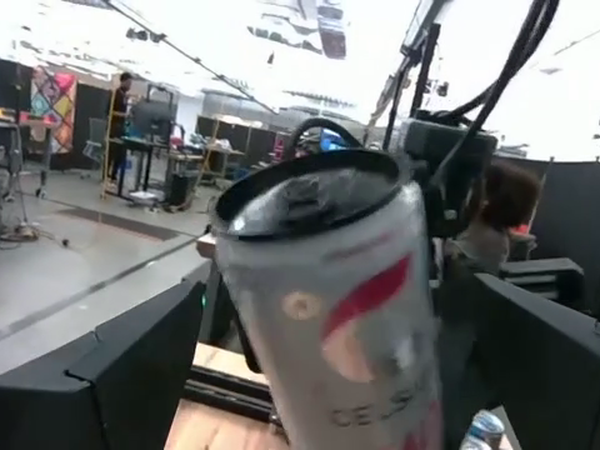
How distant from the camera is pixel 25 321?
7.861 ft

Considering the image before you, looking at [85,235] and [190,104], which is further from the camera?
[190,104]

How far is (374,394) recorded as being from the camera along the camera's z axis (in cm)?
10.7

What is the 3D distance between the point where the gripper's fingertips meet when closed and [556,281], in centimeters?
14.3

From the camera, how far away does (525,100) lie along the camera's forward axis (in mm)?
4319

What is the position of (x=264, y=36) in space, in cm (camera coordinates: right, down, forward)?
(-44.0, -230.7, 496.3)

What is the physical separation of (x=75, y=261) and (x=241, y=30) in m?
3.35

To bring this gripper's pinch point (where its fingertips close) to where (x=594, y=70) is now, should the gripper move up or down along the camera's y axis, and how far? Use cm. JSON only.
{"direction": "up", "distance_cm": 144.1}

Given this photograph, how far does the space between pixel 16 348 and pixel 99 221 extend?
2.80 m

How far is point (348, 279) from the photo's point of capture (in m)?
0.09

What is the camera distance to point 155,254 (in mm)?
4046

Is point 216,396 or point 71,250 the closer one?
point 216,396

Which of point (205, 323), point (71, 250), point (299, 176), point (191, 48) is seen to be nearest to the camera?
point (299, 176)

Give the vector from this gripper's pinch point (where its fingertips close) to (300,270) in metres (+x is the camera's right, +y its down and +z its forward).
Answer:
(-0.008, -0.009, -0.014)

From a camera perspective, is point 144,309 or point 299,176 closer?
point 144,309

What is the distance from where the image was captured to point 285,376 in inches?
4.34

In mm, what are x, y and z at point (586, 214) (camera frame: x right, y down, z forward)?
(2231, -82, 3173)

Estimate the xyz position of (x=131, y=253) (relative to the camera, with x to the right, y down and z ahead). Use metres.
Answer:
(-1.643, 0.275, 3.910)

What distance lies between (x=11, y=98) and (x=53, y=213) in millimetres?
1356

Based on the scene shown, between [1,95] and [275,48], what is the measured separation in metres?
2.98

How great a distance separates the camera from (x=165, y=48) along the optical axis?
16.615 feet

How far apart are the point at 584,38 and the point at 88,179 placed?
6.38 meters

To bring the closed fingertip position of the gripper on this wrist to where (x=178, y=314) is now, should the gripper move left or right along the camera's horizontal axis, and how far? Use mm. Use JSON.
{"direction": "left", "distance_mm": 35}

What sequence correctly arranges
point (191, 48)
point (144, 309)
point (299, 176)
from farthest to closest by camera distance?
1. point (191, 48)
2. point (299, 176)
3. point (144, 309)

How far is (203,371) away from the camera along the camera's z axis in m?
0.72

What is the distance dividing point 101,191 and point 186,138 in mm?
1558

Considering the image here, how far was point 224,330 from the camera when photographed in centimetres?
225.6
